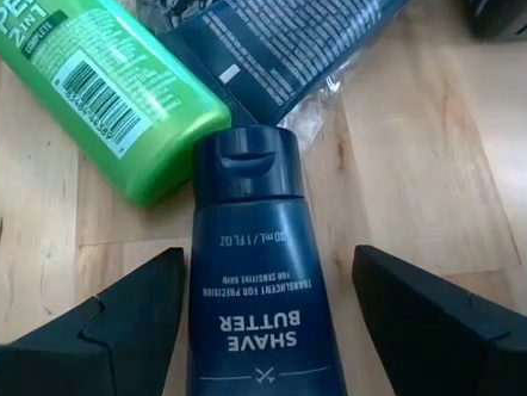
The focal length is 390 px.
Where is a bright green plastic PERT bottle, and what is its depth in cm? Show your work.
Pixel: (131, 104)
Opposite edges: (49, 108), (136, 21)
Apparent span = sqrt((136 - 49)^2 + (108 - 21)^2) = 123 px
Actual span ≈ 3.5 cm
Depth = focal length * actual span / apparent span = 390 * 3.5 / 123 = 11.1 cm
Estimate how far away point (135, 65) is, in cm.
10.5
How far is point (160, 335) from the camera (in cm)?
8.2
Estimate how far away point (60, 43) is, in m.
0.107
